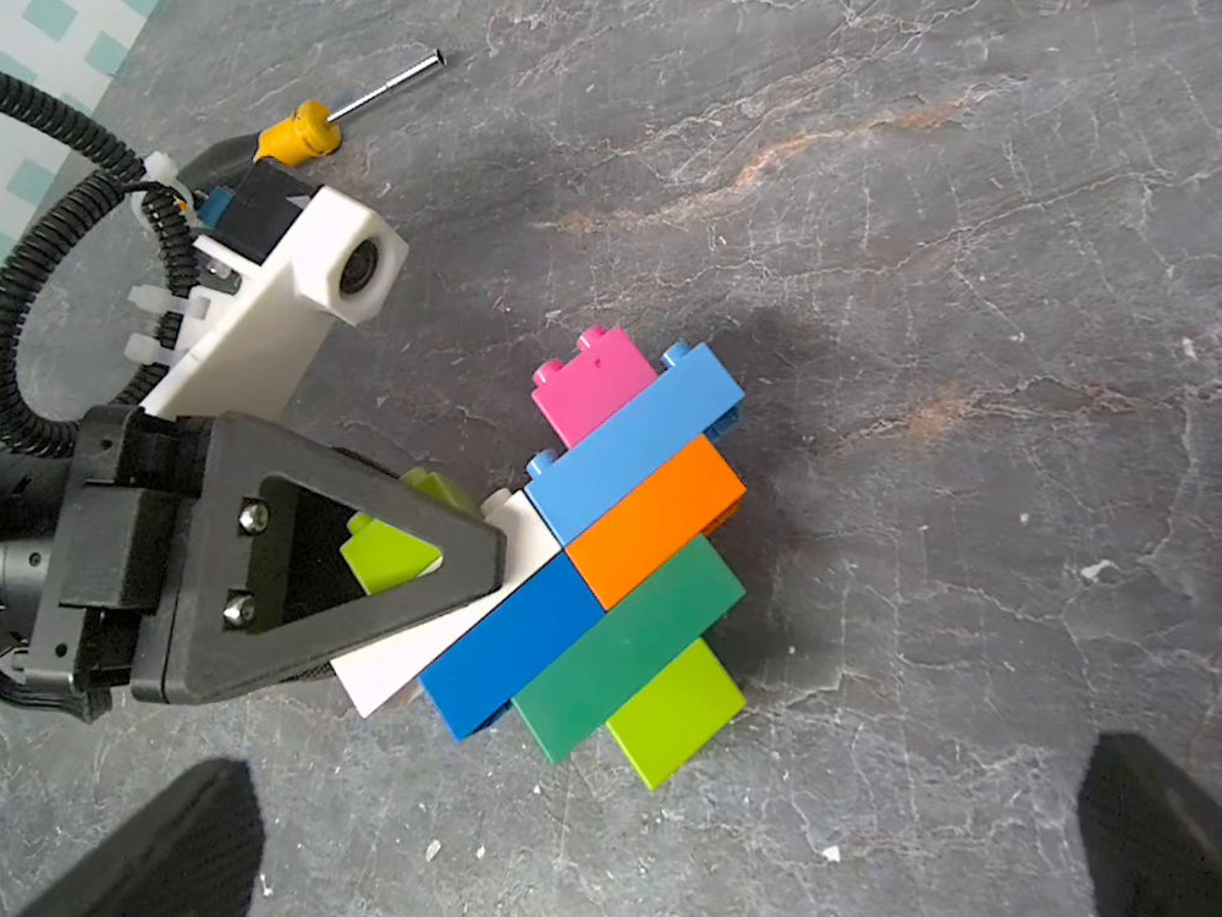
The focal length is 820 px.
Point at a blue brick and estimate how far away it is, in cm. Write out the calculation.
Position in the image: (550, 611)
Edge pixels: (439, 711), (583, 583)
Apparent size = √((583 − 439)² + (711 − 583)²) = 193 px
True size ≈ 4.5 cm
Distance from the camera = focal length × true size ÷ apparent size = 820 × 4.5 ÷ 193 = 19.1 cm
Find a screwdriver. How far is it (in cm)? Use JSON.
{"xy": [306, 132], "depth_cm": 43.6}
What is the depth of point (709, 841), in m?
0.225
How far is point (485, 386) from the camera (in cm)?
33.1
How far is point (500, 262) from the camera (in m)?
0.355
